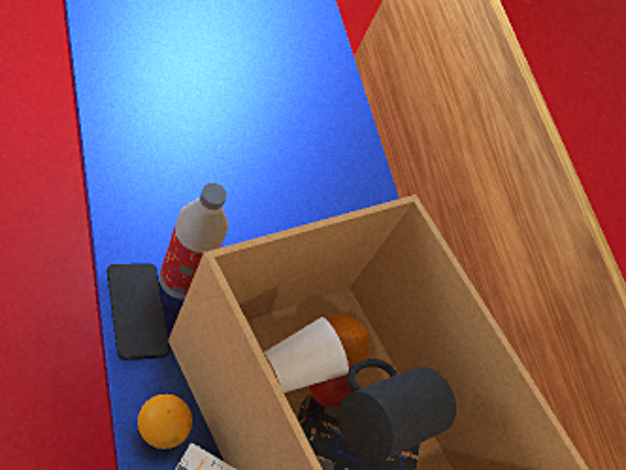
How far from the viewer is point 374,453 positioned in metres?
0.873

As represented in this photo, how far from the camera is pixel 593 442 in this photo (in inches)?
46.16

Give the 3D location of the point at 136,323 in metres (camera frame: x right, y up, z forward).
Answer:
(-0.231, -0.116, 1.028)

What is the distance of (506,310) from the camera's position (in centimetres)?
136.5

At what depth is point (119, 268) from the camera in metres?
1.065

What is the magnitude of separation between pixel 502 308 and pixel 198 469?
68.4 centimetres

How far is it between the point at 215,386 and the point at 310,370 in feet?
0.387

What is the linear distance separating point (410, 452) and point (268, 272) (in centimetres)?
29.4

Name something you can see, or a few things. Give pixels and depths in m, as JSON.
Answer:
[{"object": "phone", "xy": [138, 312], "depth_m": 1.038}, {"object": "cup", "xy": [308, 357], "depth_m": 0.907}, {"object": "mug", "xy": [395, 410], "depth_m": 0.859}]

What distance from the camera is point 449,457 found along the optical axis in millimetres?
1072

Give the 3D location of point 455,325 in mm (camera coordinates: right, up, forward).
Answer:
(177, -113, 1002)

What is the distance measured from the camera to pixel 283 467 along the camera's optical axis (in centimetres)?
82.8

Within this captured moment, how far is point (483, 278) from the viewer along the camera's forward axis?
1426mm

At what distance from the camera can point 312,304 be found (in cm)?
114.4
